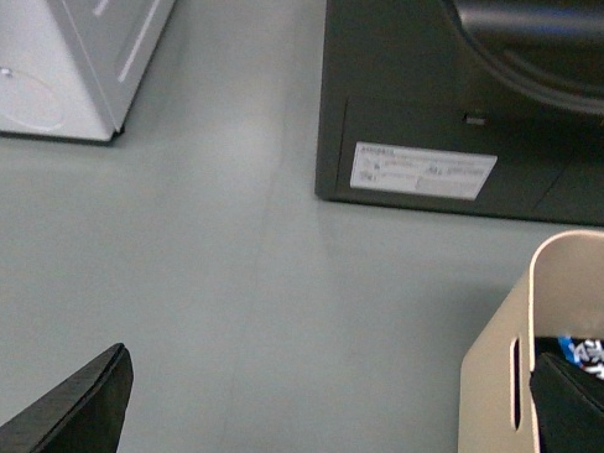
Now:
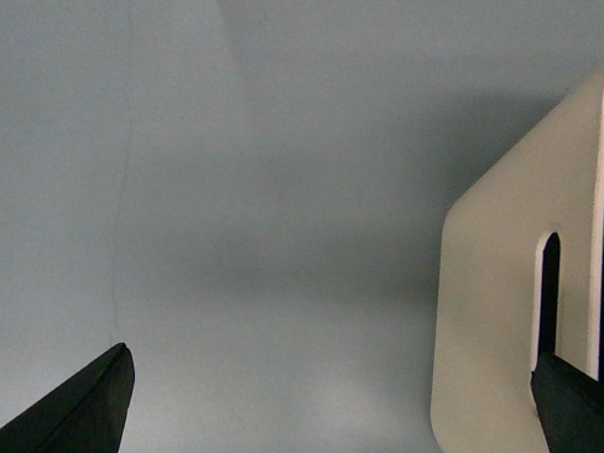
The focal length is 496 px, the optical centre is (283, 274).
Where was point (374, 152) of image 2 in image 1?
[411, 314]
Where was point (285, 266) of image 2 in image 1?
[350, 381]
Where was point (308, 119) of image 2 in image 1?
[368, 290]
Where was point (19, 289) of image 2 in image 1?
[167, 379]
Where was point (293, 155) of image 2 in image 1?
[358, 311]
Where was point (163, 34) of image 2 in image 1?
[279, 233]
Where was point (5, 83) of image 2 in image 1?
[177, 252]
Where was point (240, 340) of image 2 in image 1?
[317, 429]
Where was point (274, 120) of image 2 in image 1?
[346, 289]
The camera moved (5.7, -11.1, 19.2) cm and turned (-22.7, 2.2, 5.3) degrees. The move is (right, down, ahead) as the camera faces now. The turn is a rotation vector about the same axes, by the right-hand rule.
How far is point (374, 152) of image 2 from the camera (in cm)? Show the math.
Same point in image 1: (411, 314)
Lens distortion: small
Corrected for the turn = (411, 314) rotated by (22.7, -2.2, -5.3) degrees = (391, 101)
Disparity in y = 101 - 152 = -51 px
Pixels from centre = 101 - 274 = -173 px
Depth = (focal length * move down - pixels from centre * move ahead) / disparity = (496 * (-11.1) - (-173) * 19.2) / (-51) = (-5505.6 - (-3321.6)) / (-51) = -2184 / (-51) = 42.8 cm
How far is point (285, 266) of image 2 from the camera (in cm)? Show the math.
Same point in image 1: (350, 381)
Lens distortion: small
Corrected for the turn = (350, 381) rotated by (22.7, -2.2, -5.3) degrees = (331, 176)
Disparity in y = 176 - 266 = -90 px
Pixels from centre = 176 - 274 = -98 px
Depth = (focal length * move down - pixels from centre * move ahead) / disparity = (496 * (-11.1) - (-98) * 19.2) / (-90) = (-5505.6 - (-1881.6)) / (-90) = -3624 / (-90) = 40.3 cm
